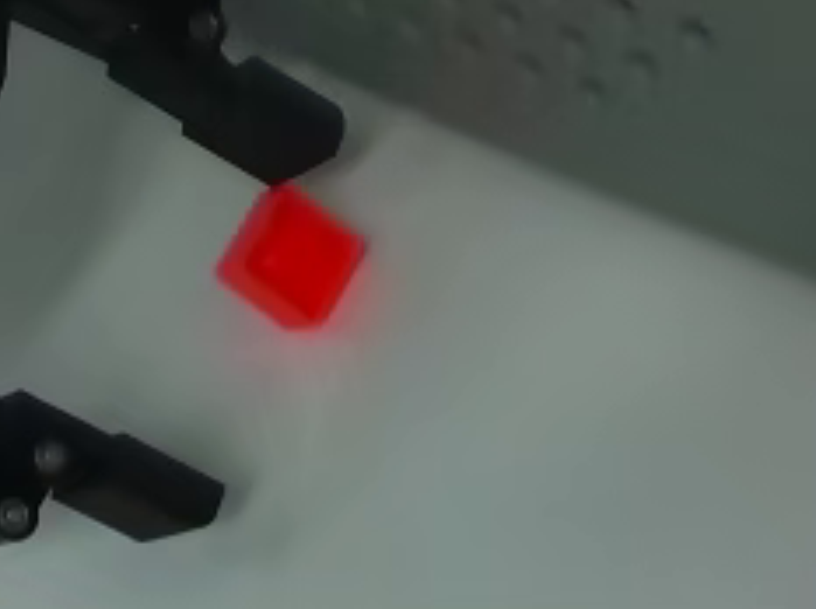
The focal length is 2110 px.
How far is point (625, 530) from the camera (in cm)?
28.4
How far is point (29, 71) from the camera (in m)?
0.370
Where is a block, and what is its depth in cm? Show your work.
Pixel: (285, 257)
Edges: (255, 311), (331, 210)
Apparent size = √((331 - 255)² + (311 - 210)²) = 126 px
True size ≈ 1.9 cm
Depth = focal length × true size / apparent size = 2110 × 1.9 / 126 = 31.8 cm
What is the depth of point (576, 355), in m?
0.298
